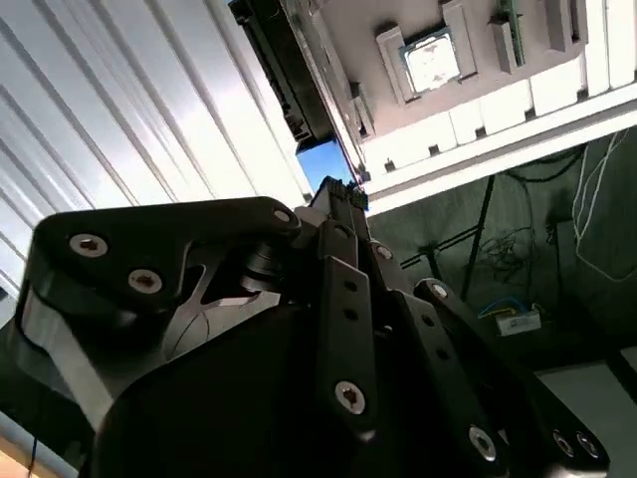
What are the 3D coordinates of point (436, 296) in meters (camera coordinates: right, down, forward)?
(0.036, 0.018, 0.117)

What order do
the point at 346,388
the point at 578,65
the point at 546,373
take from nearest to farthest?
the point at 346,388, the point at 578,65, the point at 546,373

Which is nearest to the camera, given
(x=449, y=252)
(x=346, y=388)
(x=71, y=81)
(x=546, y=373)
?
(x=346, y=388)

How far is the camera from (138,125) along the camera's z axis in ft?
1.11

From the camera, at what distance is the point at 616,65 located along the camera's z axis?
0.963 feet

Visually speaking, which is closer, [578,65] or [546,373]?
[578,65]

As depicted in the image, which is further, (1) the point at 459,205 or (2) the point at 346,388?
(1) the point at 459,205

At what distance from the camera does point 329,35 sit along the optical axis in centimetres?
28.6

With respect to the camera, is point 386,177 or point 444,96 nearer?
point 444,96

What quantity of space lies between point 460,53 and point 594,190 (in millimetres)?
1210

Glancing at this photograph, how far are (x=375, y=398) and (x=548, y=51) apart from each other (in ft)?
1.03

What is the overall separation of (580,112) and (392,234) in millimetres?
1026

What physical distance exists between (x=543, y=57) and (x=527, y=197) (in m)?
1.08

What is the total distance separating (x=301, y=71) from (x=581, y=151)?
128.1 centimetres

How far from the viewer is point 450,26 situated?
0.27 metres

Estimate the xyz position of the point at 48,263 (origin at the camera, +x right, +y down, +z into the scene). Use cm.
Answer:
(-4.6, 0.4, 6.7)

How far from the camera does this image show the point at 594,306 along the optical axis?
1.47m

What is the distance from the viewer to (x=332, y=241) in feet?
0.38

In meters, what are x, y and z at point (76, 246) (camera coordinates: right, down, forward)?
(-0.044, 0.002, 0.071)

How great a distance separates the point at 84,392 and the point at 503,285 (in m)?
1.54

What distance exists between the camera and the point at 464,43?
0.913ft

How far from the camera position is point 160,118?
0.33m

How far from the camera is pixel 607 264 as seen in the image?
4.480 feet
